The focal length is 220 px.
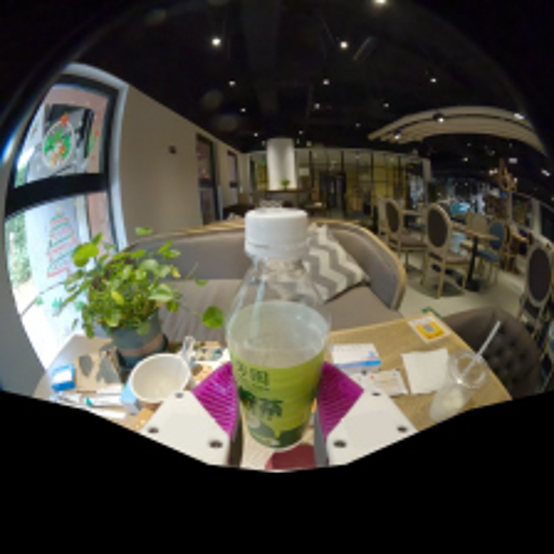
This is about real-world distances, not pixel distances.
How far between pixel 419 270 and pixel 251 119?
433.4 centimetres

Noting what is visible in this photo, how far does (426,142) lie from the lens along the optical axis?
381.3cm

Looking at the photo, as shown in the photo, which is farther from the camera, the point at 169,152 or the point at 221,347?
the point at 169,152

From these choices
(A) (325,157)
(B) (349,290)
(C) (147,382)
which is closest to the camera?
(C) (147,382)

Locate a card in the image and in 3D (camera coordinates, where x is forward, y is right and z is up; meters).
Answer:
[426, 372], at (0.321, 0.297, -0.193)

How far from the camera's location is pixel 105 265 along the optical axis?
0.321 meters

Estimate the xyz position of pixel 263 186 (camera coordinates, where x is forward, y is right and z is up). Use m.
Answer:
(5.727, -0.422, 2.508)

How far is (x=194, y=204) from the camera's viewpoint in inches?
115.58

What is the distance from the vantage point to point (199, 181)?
3094 mm

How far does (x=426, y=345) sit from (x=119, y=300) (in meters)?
0.639

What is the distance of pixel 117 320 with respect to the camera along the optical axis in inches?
11.34

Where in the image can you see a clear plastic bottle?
(278,347)

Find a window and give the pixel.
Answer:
(55, 186)

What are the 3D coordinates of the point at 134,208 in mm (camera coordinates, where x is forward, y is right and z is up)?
(1528, -1267, 590)

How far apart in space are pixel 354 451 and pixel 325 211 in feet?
18.994

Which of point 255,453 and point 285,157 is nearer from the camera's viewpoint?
point 255,453

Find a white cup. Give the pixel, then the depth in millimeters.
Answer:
(159, 377), 239 millimeters

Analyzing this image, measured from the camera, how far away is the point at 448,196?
431.4 centimetres

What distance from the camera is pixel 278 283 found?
0.091 m

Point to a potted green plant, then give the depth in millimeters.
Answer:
(119,285), 304 millimeters

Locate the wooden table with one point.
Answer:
(414, 406)

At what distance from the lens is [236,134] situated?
4.111m

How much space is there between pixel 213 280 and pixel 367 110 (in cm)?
432.6
